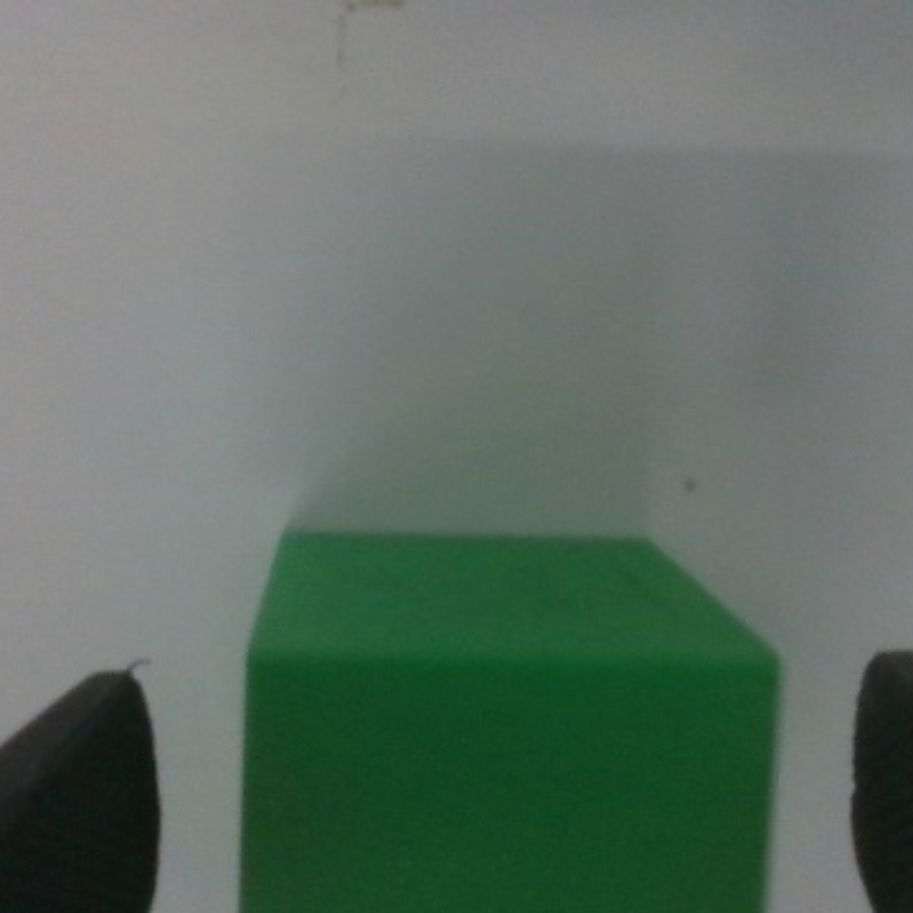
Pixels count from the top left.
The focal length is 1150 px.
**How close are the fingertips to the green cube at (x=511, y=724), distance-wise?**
Around 0.8 cm, I'd say.

